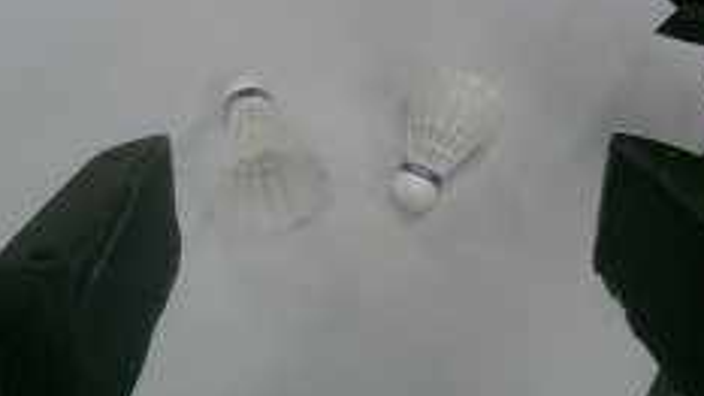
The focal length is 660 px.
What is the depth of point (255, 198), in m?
0.35
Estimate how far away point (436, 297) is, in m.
0.36
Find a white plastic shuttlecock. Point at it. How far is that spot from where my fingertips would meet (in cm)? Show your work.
Where the fingertips would meet: at (384, 176), depth ≈ 11.2 cm
White plastic shuttlecock: at (273, 176), depth ≈ 35.6 cm
Forward = object depth - fingertip depth = 35.6 - 11.2 = 24.4 cm
Right of the fingertips ≈ -3.7 cm
Down from the fingertips ≈ 1.5 cm
Distance = √(forward² + right² + down²) = √(24.4² + (-3.7)² + 1.5²) = 24.7 cm
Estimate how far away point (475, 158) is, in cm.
41.2
